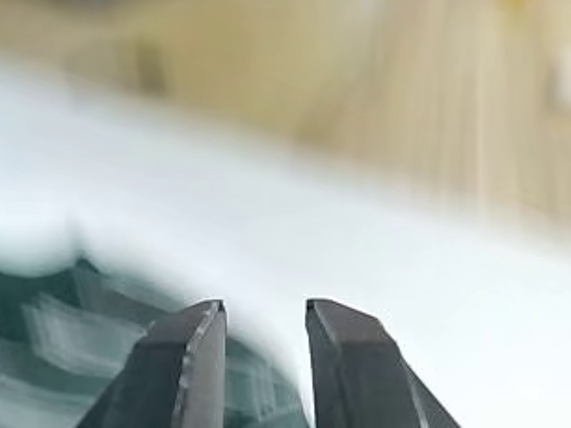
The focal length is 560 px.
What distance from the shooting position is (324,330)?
3.24 inches

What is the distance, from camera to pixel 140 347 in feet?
0.260

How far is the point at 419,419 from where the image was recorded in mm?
64

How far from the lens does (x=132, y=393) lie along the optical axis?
66 millimetres
